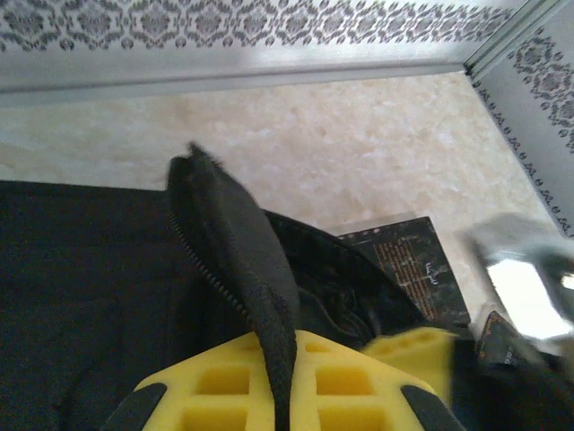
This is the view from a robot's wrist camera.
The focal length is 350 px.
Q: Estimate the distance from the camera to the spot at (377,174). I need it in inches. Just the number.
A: 19.6
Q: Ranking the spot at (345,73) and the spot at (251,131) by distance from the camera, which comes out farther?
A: spot at (345,73)
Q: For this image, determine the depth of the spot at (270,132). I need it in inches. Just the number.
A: 18.2
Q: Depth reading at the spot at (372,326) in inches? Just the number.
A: 12.9
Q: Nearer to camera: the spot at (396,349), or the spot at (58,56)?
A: spot at (396,349)
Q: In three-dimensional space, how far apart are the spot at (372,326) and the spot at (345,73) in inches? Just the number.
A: 15.9
